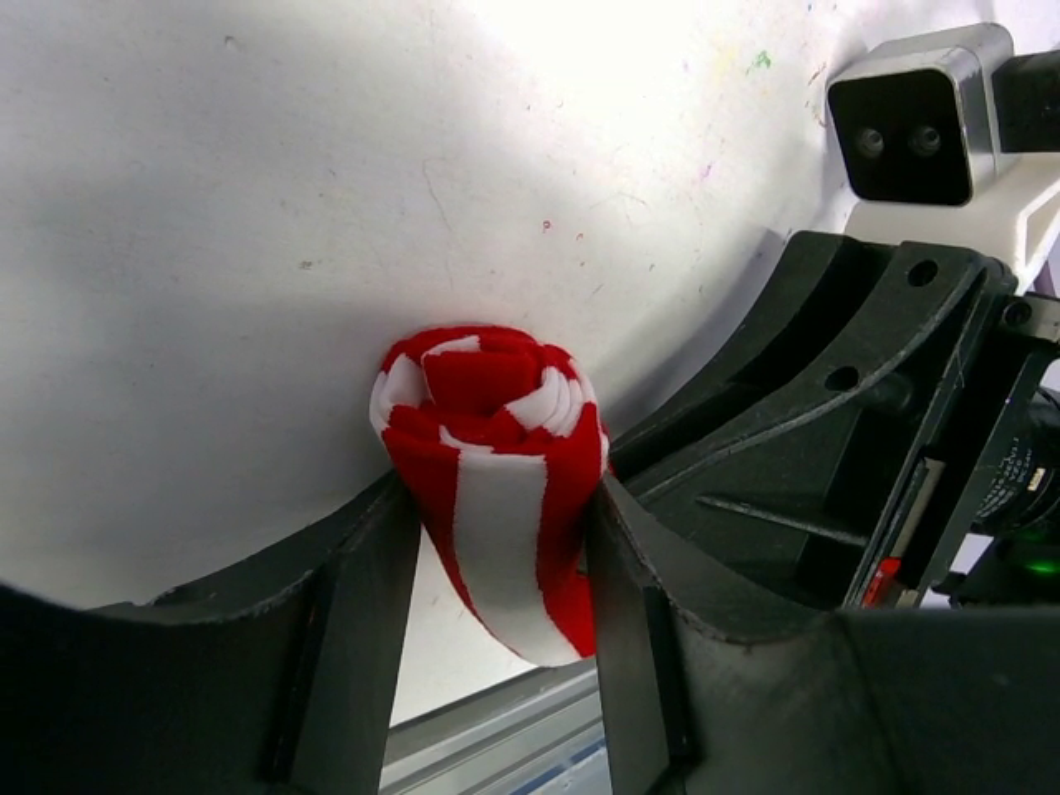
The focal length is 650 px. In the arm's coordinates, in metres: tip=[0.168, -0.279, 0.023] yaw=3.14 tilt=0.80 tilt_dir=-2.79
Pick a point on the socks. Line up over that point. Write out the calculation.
Socks: at (487, 431)
Going straight down, the gripper lands at: (501, 478)
Gap right in the image ≈ -0.010 m
Gap up in the image ≈ 0.025 m
Image right, in the arm's axes = (cos(yaw), sin(yaw)) = (cos(3.14), sin(3.14)) = (-1.000, 0.002)
Image up, in the arm's axes = (-sin(yaw), cos(yaw)) = (-0.002, -1.000)
Move = gap right × image right + gap up × image up = -0.010 × (-1.000, 0.002) + 0.025 × (-0.002, -1.000) = (0.010, -0.025) m
Target = tip + move = (0.168, -0.279) + (0.010, -0.025) = (0.178, -0.304) m
Length of the move = √(0.010² + (-0.025)²) = 0.027 m
Lined up to begin with (within 0.02 m)? 0.027 ≥ 0.02, so no
